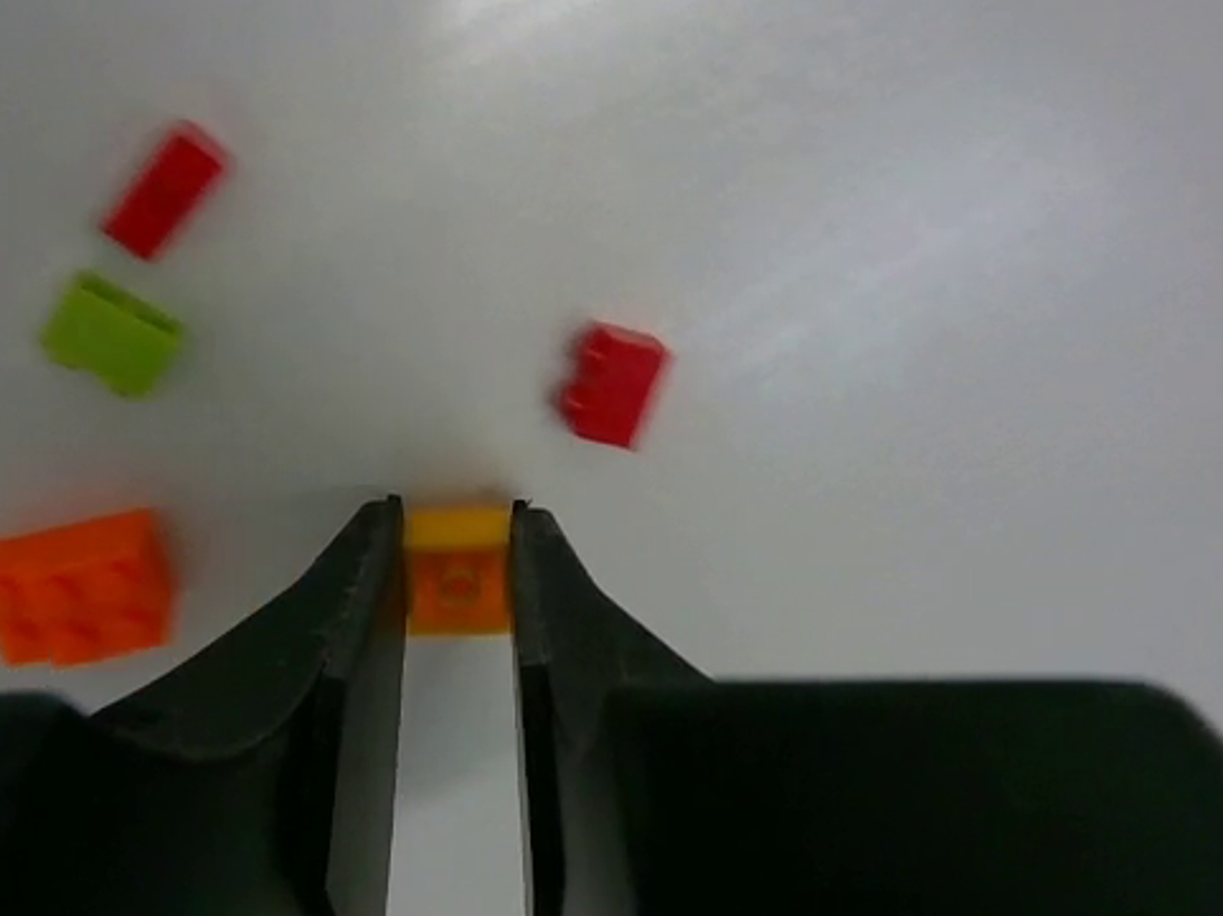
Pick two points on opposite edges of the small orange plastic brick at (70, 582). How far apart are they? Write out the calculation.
Real size ≈ 1.9 cm
Edges: (59, 529), (87, 660)
Size in pixels = √((87 - 59)² + (660 - 529)²) = 134 px
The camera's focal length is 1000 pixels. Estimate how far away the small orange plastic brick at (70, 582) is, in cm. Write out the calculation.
Depth = focal length × real size / size in pixels = 1000 × 1.9 / 134 = 14.2 cm
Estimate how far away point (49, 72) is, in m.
0.120
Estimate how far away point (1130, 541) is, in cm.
17.7
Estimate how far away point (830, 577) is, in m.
0.169
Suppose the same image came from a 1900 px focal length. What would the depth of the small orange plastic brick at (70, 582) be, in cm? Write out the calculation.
Depth = focal length × real size / size in pixels = 1900 × 1.9 / 134 = 26.9 cm
